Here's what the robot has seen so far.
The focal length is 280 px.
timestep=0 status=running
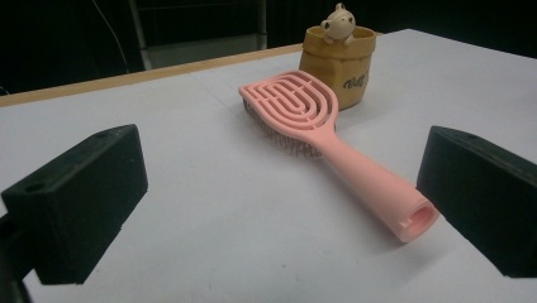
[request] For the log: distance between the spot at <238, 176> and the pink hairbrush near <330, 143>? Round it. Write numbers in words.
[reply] Eight centimetres
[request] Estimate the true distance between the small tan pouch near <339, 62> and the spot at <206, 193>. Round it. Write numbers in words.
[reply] Eighteen centimetres
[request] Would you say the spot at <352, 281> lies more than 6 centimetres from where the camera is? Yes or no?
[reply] Yes
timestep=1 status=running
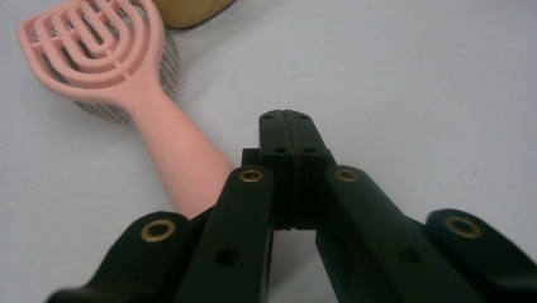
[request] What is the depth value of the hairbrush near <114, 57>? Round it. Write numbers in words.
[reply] Fourteen centimetres
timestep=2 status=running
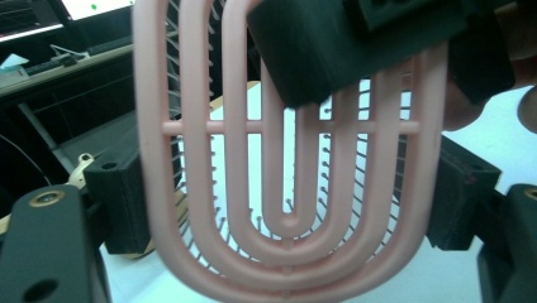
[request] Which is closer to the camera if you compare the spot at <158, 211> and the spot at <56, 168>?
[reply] The spot at <158, 211>
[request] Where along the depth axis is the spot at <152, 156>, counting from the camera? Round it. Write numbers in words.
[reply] Seven centimetres
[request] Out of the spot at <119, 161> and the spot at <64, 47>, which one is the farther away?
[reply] The spot at <64, 47>
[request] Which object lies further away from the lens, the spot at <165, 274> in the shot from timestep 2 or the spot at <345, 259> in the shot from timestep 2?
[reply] The spot at <165, 274> in the shot from timestep 2
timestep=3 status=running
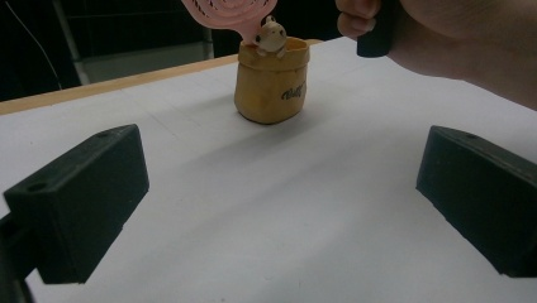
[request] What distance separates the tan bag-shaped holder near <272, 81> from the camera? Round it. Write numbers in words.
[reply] Twenty-eight centimetres
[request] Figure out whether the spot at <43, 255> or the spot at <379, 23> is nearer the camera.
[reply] The spot at <43, 255>
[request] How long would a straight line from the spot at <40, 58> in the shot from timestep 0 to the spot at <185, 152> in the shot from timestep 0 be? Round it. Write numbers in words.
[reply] One hundred sixty-four centimetres
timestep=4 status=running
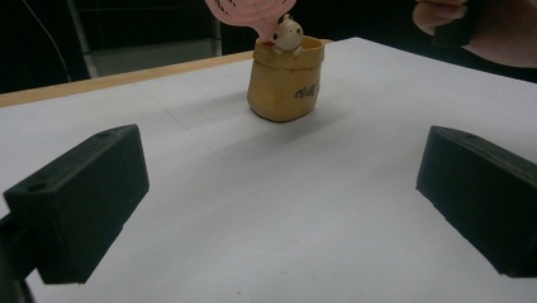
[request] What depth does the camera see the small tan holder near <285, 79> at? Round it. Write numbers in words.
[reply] Twenty-eight centimetres
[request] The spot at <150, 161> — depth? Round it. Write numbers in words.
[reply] Twenty-four centimetres
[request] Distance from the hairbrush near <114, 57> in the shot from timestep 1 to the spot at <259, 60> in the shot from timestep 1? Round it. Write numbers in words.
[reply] Eight centimetres
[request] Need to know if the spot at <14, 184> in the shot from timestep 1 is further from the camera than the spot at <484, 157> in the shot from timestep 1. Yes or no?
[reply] Yes
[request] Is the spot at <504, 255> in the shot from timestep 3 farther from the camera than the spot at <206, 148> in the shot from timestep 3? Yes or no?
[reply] No
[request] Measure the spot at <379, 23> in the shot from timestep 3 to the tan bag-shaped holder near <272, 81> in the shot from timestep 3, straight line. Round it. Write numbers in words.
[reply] Eleven centimetres
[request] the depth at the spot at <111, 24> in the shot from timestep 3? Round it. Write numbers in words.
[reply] One hundred forty-five centimetres
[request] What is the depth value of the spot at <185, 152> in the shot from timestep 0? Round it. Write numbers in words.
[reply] Twenty-four centimetres
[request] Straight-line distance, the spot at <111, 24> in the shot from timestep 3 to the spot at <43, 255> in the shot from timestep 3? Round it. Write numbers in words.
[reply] One hundred seventy-five centimetres
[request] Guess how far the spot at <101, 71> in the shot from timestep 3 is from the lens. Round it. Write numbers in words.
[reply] One hundred fifty centimetres
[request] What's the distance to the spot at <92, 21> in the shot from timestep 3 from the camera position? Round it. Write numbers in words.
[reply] One hundred thirty-nine centimetres
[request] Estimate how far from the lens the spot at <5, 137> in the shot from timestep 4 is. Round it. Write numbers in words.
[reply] Twenty-five centimetres
